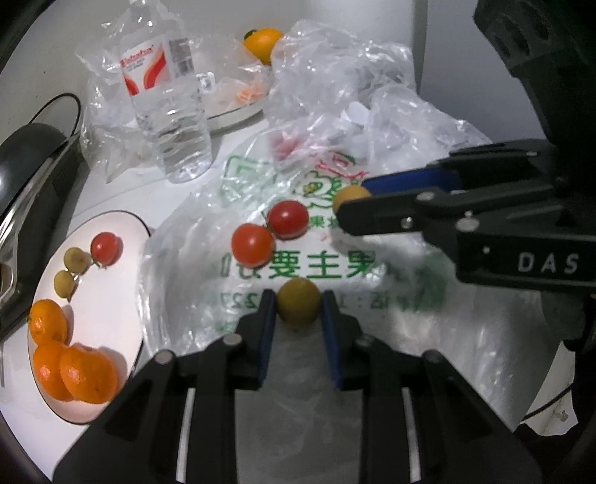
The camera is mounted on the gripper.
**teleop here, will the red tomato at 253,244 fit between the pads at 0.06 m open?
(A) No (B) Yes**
B

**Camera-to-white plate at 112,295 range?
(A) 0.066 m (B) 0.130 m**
B

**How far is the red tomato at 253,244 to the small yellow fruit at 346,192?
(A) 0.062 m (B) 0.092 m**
A

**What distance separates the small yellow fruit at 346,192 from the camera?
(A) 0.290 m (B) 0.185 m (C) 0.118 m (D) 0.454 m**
C

